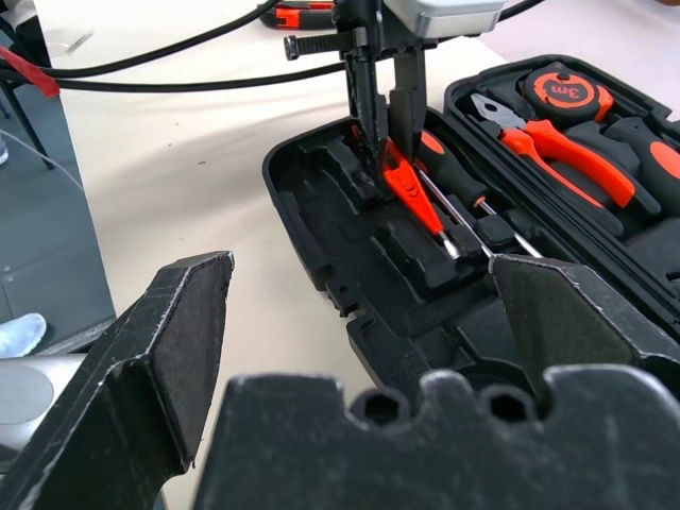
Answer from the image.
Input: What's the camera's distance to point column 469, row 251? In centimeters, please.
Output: 24.1 cm
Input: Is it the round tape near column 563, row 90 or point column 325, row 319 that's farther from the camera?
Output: the round tape near column 563, row 90
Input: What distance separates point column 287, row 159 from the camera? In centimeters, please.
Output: 29.0 cm
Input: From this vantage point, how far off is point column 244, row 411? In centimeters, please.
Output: 4.8 cm
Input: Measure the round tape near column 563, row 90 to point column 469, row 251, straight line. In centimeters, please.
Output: 17.9 cm
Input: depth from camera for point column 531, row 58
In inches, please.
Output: 13.7 in
